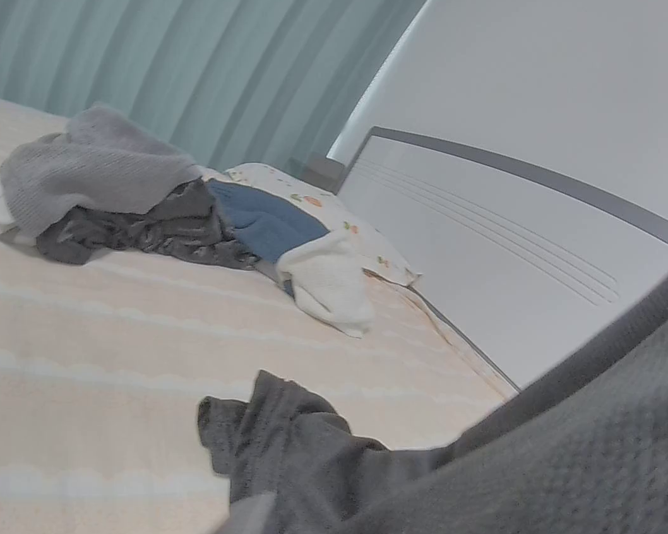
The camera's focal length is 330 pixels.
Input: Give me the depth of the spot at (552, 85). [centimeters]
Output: 74.4 cm.
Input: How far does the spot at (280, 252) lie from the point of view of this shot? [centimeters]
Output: 45.3 cm.
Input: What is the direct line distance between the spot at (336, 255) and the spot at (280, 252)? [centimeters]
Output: 8.0 cm.
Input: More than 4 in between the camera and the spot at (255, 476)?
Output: Yes.
